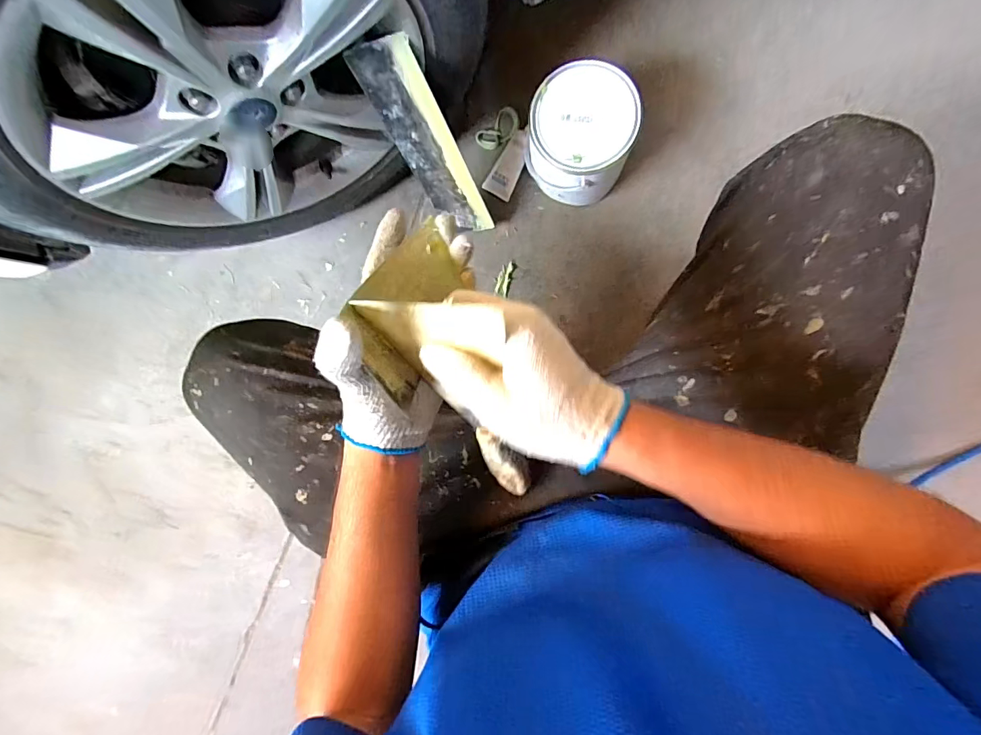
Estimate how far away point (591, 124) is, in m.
0.62
